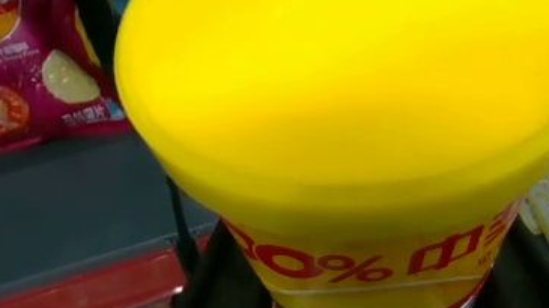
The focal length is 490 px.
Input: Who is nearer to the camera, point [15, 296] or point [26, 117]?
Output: Point [15, 296]
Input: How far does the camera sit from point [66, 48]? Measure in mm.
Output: 510 mm
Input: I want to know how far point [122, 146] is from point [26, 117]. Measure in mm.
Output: 85 mm
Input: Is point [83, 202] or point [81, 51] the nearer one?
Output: Point [83, 202]
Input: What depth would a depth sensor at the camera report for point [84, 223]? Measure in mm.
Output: 426 mm
